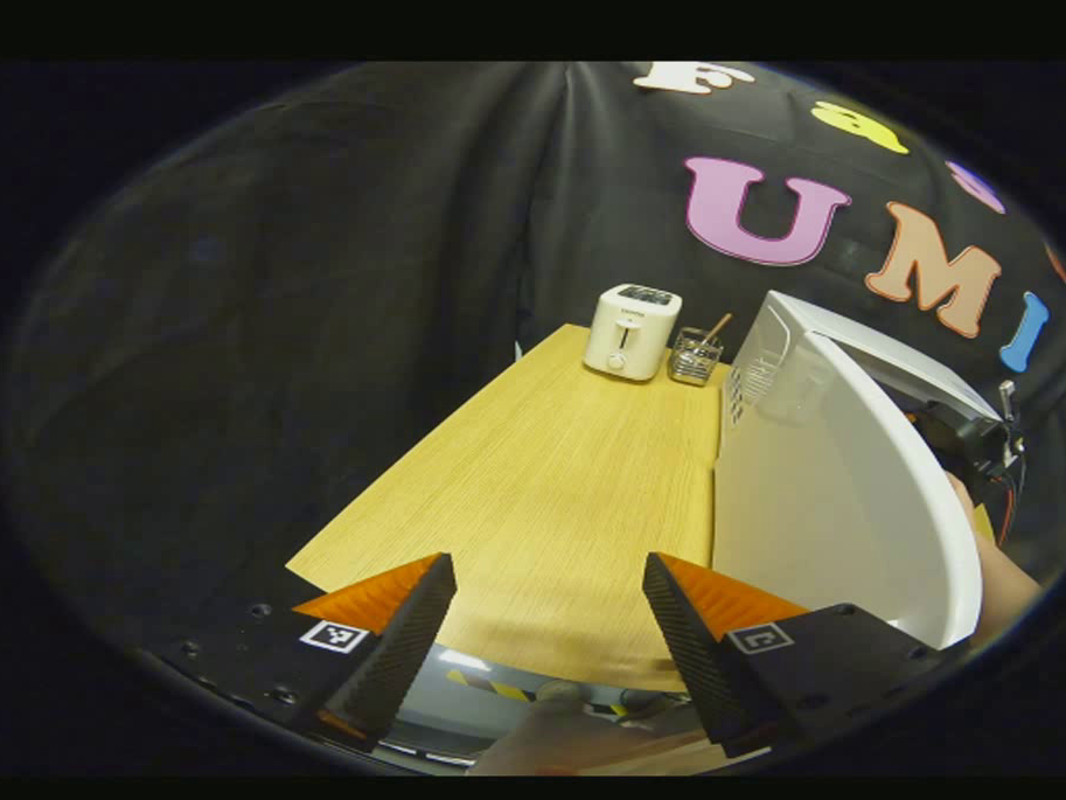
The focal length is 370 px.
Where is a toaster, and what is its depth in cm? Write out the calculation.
Pixel: (633, 332)
Edges: (592, 321), (668, 342)
Size in the image = √((668 − 592)² + (342 − 321)²) = 79 px
Real size ≈ 12.4 cm
Distance = focal length × real size / size in the image = 370 × 12.4 / 79 = 58.1 cm
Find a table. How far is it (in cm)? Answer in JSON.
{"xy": [555, 489], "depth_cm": 37.5}
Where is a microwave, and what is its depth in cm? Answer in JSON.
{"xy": [799, 360], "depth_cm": 28.3}
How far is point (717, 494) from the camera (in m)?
0.386
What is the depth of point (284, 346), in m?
0.334
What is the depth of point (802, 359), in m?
0.278
